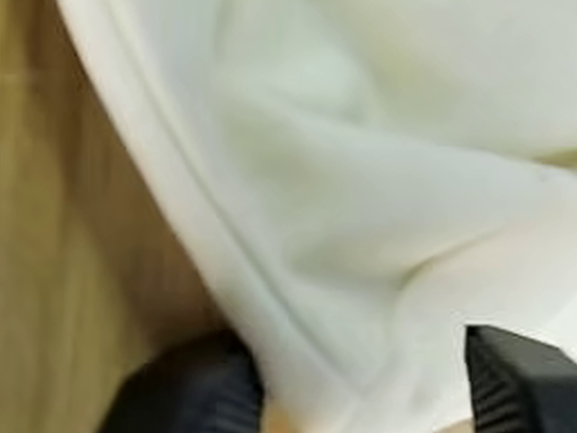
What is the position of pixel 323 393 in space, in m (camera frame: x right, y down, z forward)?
(0.005, 0.023, 0.088)

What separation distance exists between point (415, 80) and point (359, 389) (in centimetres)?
5.9

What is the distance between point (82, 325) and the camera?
0.275ft

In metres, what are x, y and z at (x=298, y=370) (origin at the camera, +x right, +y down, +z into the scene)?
(0.001, 0.020, 0.087)

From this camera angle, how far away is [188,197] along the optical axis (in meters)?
0.086

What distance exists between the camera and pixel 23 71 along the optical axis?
8.4 cm

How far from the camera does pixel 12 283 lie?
7.9cm

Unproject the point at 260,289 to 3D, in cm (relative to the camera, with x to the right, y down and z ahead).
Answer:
(-0.4, 0.9, 8.7)

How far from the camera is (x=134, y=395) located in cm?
6.9

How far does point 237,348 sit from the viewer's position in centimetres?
8.0

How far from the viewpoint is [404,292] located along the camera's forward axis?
108 mm

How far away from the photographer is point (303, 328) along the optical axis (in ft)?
0.290

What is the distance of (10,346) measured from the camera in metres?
0.079
